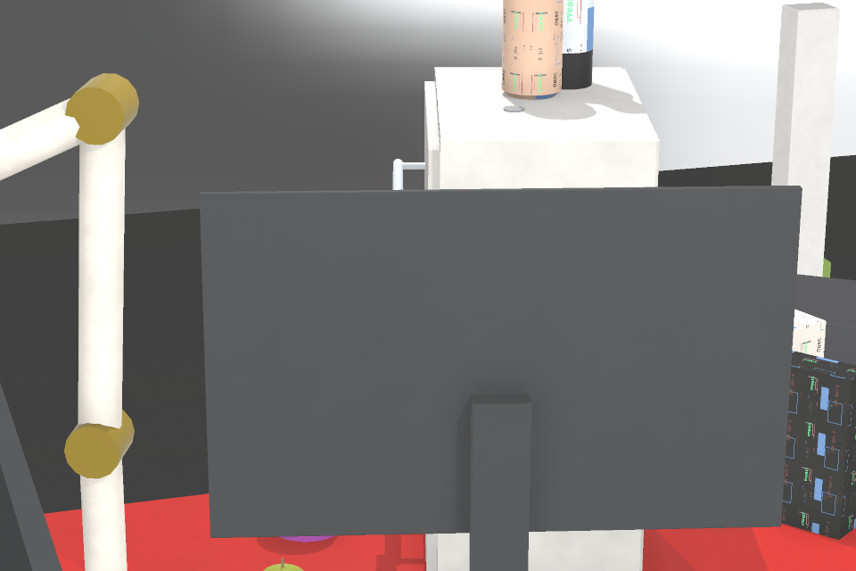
The camera is separated from the box near (820, 447) by 2.30 metres.
In camera coordinates, the spot at pixel (296, 539) has a depth of 2.31 metres.
The camera sees the spot at pixel (742, 475) at a depth of 2.01 metres.
The spot at pixel (559, 396) sits 1.98 metres from the camera.
